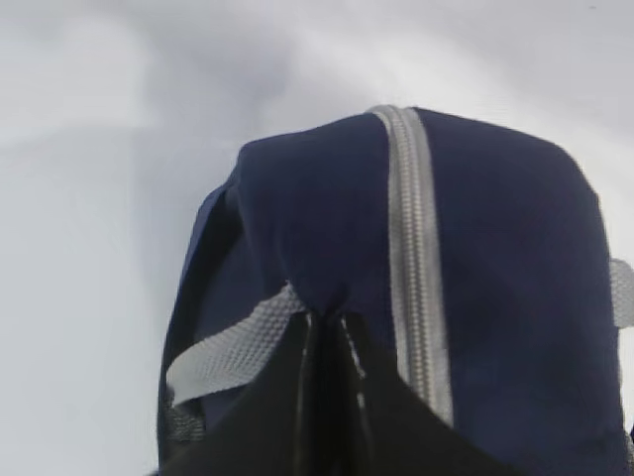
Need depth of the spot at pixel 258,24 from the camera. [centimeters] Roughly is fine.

36

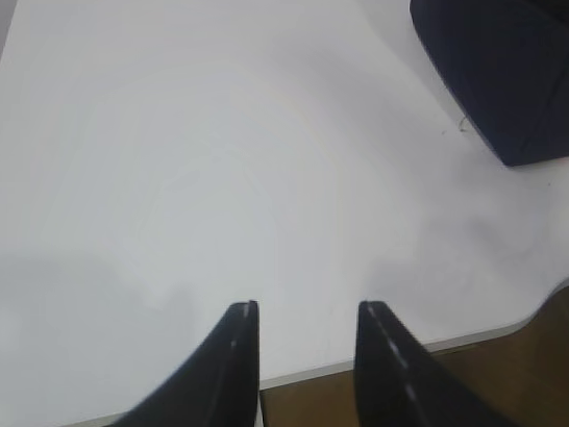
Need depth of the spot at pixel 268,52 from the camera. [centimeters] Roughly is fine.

53

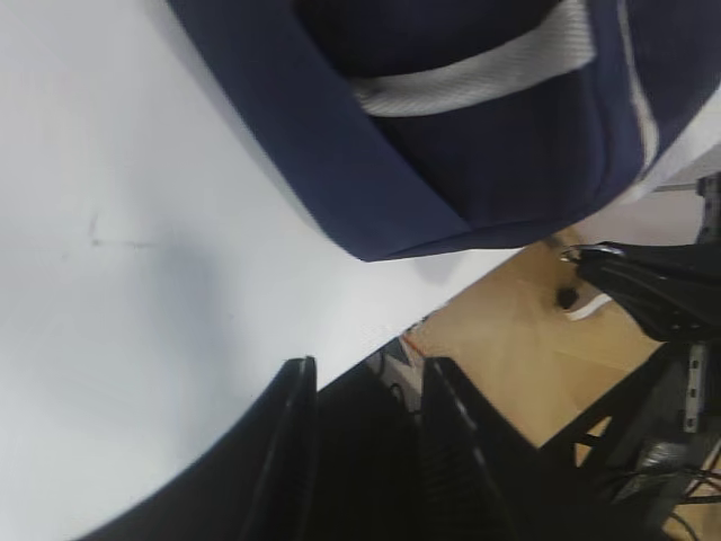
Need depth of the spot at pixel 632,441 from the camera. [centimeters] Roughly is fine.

54

